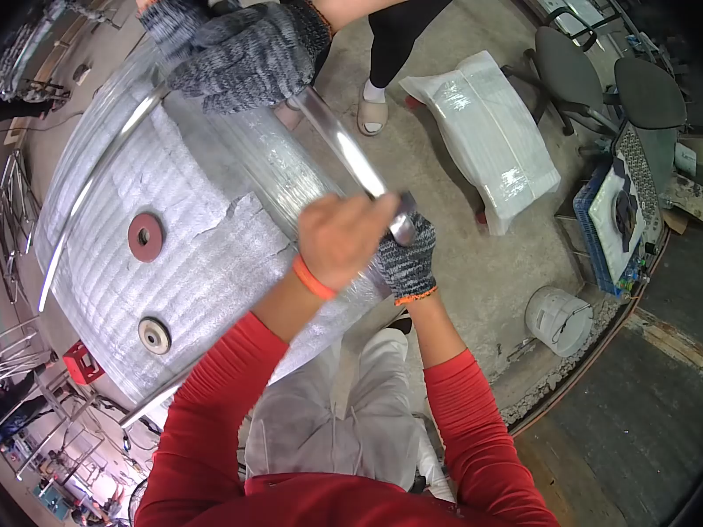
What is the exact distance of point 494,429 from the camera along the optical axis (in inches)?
9.83

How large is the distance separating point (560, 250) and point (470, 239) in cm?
63.3

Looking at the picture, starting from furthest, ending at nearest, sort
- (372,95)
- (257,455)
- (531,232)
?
(531,232)
(372,95)
(257,455)

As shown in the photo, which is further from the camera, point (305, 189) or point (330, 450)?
point (330, 450)

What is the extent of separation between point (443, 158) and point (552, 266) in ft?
2.910

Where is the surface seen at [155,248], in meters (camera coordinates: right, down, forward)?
(-0.317, -0.029, 0.355)

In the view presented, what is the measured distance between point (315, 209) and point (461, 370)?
26.1cm

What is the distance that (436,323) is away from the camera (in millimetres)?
325

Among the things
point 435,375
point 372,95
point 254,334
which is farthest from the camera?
point 372,95

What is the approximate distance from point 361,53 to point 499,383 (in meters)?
1.922

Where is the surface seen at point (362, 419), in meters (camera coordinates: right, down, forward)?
(0.028, 0.372, 0.568)

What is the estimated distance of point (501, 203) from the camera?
3.151ft

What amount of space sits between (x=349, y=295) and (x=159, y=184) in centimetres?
34.9

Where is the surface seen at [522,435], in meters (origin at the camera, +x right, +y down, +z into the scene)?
(1.024, 0.989, 1.107)

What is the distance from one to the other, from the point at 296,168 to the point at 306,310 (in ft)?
0.640

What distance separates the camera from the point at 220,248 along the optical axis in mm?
362

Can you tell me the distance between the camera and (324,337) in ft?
1.357

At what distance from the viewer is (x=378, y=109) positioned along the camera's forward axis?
3.224ft

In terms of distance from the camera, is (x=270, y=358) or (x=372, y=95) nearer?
(x=270, y=358)

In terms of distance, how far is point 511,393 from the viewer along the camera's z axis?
123.4cm

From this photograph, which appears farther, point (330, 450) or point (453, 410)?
point (330, 450)

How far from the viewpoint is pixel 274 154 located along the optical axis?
13.64 inches

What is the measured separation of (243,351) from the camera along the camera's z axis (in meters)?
0.260
